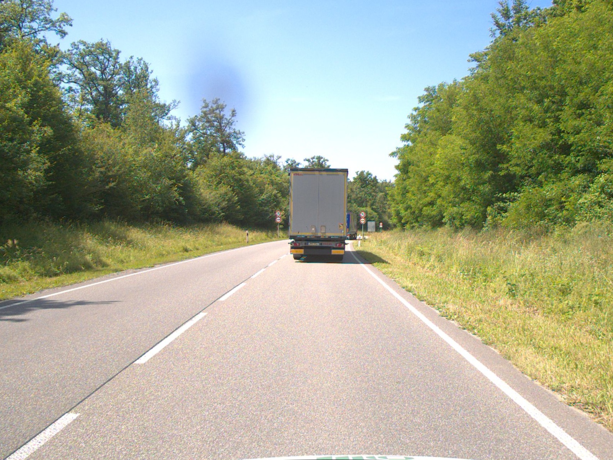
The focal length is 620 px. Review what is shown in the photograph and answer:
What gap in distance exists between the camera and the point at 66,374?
6520 mm

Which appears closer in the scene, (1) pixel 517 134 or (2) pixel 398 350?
(2) pixel 398 350

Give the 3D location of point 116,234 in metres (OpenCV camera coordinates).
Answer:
(-10.34, 0.25, 34.17)

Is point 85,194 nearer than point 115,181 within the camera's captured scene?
Yes

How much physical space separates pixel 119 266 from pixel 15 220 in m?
7.90

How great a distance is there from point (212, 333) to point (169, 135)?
51.2m

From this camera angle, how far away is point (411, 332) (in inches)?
356

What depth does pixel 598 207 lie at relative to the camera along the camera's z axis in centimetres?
2039

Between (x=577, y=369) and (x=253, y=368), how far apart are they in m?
3.47

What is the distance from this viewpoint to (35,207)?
29543 millimetres

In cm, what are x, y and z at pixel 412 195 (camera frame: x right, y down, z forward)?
(805, -250, 4651)

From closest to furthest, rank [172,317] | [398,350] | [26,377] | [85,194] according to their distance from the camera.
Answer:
[26,377] < [398,350] < [172,317] < [85,194]

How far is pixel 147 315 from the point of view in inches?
421

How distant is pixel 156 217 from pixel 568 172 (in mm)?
36102

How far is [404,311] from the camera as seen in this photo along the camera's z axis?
37.7 ft

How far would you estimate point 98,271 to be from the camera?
21.5m

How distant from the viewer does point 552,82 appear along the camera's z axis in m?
23.8

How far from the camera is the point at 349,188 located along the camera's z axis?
87.2 ft

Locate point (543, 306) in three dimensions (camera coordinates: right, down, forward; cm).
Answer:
(443, 137, 1139)

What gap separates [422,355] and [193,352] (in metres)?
2.79

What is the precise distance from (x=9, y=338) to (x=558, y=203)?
69.2 ft

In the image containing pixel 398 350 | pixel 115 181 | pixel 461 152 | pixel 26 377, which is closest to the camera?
pixel 26 377

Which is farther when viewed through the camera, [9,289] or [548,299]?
[9,289]
